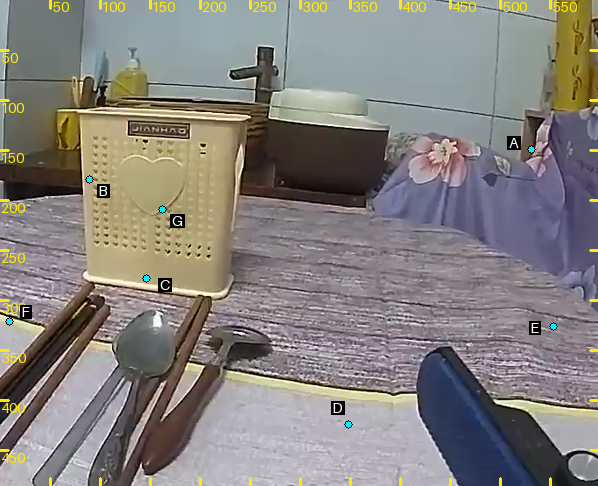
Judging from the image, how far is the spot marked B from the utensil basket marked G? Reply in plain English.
Somewhere around 0.069 metres.
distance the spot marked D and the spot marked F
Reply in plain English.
Estimated: 0.255 metres.
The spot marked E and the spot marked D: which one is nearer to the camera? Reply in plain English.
The spot marked D, I think.
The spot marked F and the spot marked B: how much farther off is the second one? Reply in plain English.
Around 0.072 metres, I think.
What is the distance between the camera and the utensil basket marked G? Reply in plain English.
Roughly 0.434 metres from the viewpoint.
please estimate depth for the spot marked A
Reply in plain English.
1.370 metres.
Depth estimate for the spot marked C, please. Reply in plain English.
I'd estimate 0.454 metres.
